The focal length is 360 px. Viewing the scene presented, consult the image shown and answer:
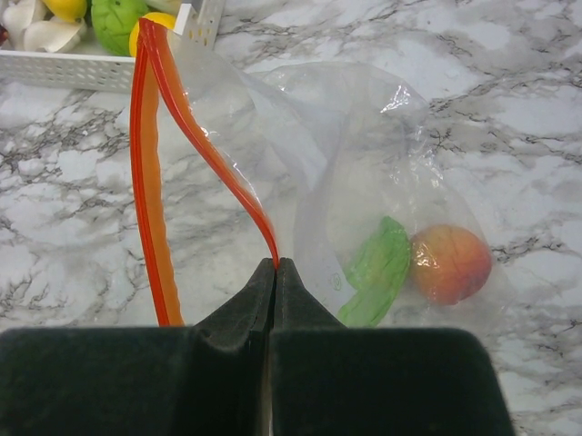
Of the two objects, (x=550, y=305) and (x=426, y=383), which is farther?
(x=550, y=305)

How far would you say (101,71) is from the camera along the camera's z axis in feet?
1.243

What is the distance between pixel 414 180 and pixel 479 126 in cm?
8.3

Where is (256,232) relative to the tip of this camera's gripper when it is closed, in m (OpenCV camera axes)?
(-0.032, -0.006, 0.221)

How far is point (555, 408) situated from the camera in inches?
11.49

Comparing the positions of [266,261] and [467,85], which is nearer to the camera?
[266,261]

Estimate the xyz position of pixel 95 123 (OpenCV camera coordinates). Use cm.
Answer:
(-24.4, -11.9, 43.5)

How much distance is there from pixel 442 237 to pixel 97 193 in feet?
1.247

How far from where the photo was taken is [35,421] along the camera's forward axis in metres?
0.029

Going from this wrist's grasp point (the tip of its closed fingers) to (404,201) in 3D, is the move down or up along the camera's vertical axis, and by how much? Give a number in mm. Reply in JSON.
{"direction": "up", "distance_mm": 38}

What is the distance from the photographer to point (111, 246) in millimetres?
400

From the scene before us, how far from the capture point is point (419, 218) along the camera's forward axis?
339mm

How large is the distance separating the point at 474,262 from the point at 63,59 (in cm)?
45.5

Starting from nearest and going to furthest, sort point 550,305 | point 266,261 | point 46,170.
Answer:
point 266,261 < point 550,305 < point 46,170

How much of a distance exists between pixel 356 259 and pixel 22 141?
1.468 feet

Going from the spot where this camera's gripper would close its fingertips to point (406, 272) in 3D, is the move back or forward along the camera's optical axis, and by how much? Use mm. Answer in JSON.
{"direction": "forward", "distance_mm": 174}

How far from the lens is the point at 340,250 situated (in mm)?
329

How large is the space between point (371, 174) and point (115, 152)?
298 mm

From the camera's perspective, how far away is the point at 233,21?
16.70 inches

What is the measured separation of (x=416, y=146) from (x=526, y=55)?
0.142 metres

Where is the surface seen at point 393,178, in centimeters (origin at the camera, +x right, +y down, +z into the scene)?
(9.8, -4.1, 35.1)

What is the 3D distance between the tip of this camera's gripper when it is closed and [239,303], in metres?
0.054

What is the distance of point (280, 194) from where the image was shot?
0.361 m

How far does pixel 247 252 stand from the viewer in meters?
0.368

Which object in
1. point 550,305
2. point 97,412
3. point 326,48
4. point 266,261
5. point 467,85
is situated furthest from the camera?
point 326,48

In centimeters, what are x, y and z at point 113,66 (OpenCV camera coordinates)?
(-18.6, -15.8, 36.4)

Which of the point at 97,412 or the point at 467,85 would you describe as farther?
the point at 467,85
